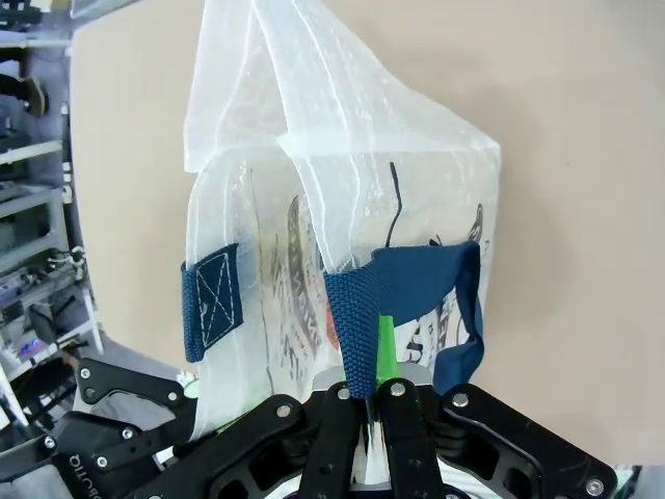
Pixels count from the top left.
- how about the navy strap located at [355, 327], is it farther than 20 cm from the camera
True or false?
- false
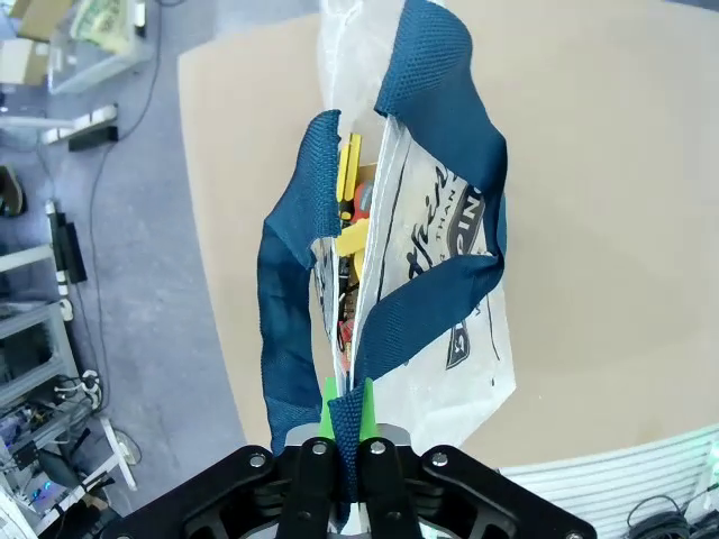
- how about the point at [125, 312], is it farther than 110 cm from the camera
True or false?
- true
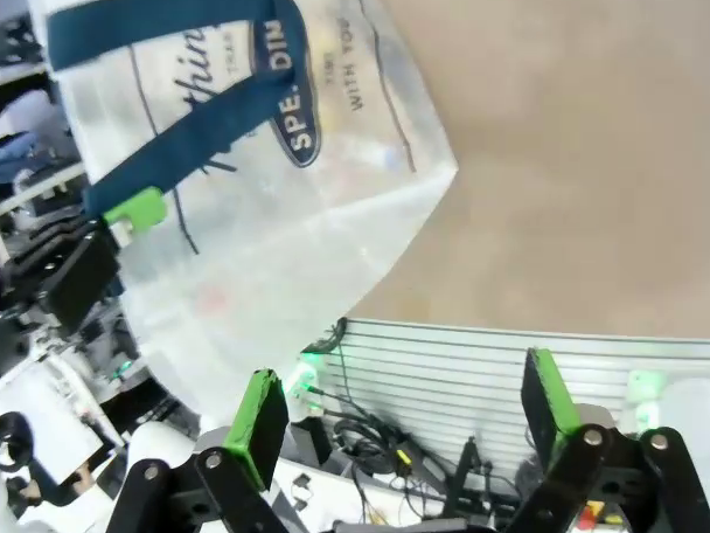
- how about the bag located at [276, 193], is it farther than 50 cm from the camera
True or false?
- false
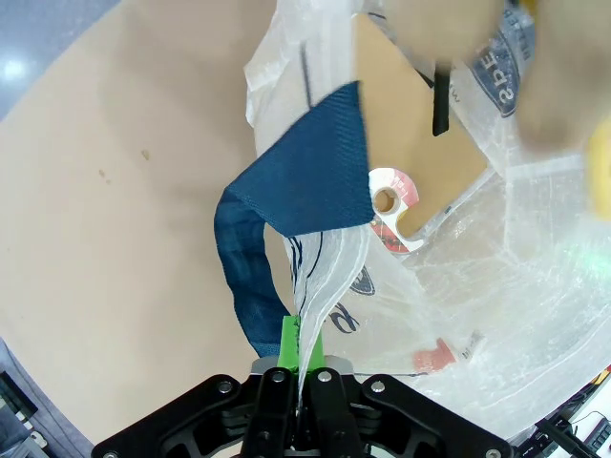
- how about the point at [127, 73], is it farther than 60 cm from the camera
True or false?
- false
